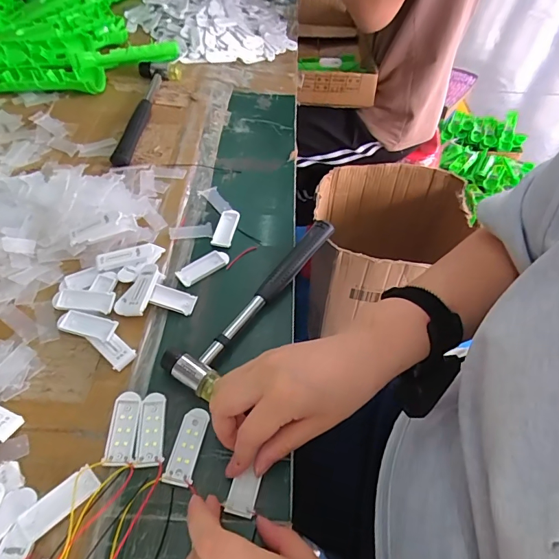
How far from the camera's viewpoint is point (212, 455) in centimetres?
31.5

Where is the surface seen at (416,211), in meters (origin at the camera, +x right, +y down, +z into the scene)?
(0.356, -0.176, 1.056)

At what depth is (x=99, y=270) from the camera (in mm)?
407

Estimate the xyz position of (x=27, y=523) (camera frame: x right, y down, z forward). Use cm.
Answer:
(-17.0, 16.5, 27.5)

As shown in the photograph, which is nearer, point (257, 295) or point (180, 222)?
point (257, 295)

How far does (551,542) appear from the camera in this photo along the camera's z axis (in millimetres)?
179

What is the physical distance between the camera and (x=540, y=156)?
7.607 ft

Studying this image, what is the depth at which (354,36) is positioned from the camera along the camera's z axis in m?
1.04

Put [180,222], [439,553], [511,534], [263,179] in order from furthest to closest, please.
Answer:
[263,179], [180,222], [439,553], [511,534]

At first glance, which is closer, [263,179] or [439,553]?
[439,553]

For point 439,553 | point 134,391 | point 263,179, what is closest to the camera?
point 439,553

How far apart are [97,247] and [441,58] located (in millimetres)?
724

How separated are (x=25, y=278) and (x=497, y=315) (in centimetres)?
40.8

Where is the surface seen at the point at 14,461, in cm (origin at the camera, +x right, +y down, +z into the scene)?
(-19.7, 13.5, 30.2)

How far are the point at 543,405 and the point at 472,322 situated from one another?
16.6 cm

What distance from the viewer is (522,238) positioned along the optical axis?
33.6 cm

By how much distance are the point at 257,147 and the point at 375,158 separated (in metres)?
0.47

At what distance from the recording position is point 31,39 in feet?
2.05

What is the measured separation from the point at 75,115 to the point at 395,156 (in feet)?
2.19

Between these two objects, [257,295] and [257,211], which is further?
[257,211]

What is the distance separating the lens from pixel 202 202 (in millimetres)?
496

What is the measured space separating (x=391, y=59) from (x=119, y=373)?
0.77 metres

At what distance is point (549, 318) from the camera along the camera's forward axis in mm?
224
